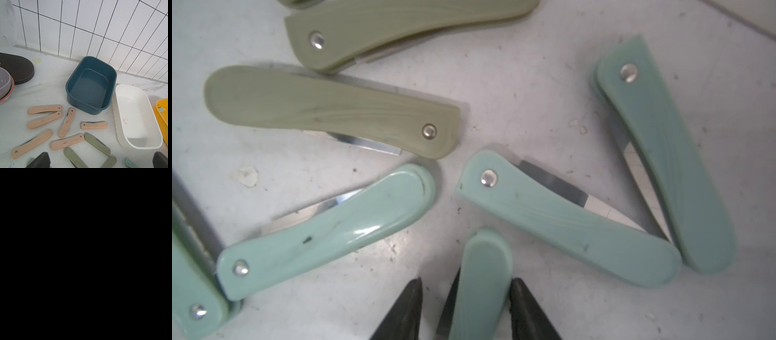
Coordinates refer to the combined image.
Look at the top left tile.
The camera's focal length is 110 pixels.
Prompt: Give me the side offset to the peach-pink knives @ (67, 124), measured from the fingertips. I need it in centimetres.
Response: Around 9.9cm to the left.

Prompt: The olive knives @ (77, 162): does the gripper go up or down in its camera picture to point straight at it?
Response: Camera frame says down.

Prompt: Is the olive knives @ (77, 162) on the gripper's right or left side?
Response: My answer: left.

